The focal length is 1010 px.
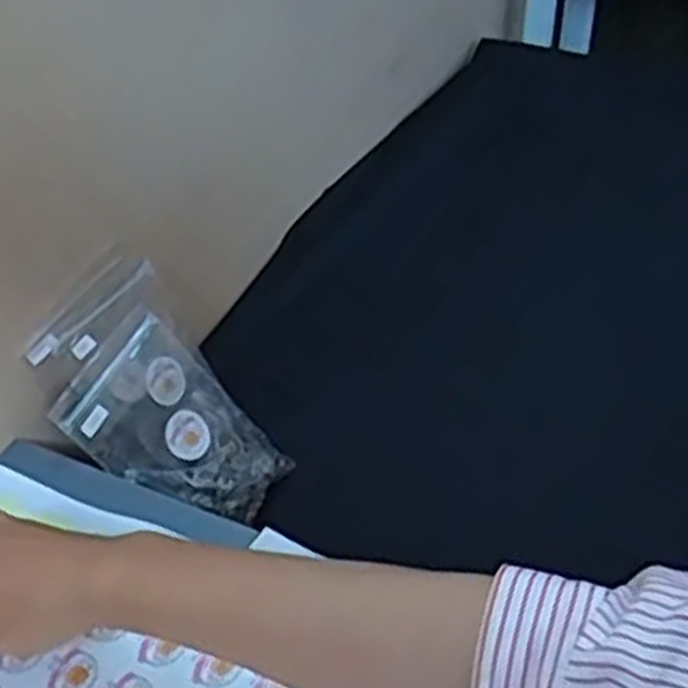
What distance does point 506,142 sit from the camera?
1.801 m

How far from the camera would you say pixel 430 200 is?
193.9 centimetres

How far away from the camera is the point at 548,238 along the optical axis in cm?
192.3

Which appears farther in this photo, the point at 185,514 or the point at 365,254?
the point at 365,254

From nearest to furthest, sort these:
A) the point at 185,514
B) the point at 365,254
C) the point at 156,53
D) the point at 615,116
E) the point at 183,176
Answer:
the point at 185,514, the point at 156,53, the point at 183,176, the point at 615,116, the point at 365,254

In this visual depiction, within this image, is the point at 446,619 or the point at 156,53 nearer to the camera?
the point at 446,619

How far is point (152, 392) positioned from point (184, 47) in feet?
2.590

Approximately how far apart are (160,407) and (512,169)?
133.7 cm

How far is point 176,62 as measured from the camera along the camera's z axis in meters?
1.307

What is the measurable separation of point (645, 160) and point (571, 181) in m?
0.150

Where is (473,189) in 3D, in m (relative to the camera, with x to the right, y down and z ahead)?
(0.245, -0.294, 1.918)

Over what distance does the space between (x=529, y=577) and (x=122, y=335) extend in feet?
1.090

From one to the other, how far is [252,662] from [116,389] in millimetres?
256

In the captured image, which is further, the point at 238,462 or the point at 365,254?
the point at 365,254

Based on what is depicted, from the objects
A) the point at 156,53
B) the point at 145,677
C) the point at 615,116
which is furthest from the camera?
the point at 615,116

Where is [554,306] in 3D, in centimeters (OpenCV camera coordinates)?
(41.9, -7.7, 203.0)

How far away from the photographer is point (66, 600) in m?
0.414

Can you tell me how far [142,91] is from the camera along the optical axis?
133.6 cm

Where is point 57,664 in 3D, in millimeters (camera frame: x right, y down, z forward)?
(-135, 150, 481)

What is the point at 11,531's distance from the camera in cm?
45.8

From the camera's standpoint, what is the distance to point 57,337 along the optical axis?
1.916ft

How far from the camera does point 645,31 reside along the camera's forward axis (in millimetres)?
1405

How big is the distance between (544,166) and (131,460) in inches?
54.28
